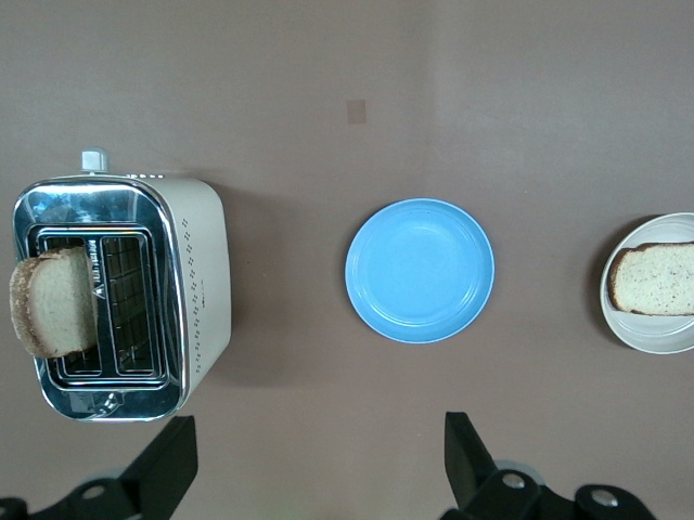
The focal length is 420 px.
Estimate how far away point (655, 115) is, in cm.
54.3
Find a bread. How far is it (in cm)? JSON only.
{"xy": [51, 308], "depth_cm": 37.7}
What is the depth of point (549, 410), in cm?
62.5
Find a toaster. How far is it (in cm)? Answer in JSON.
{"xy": [150, 232], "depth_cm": 38.8}
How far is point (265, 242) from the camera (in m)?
0.573
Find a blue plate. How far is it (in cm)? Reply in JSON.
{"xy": [420, 259], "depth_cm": 57.2}
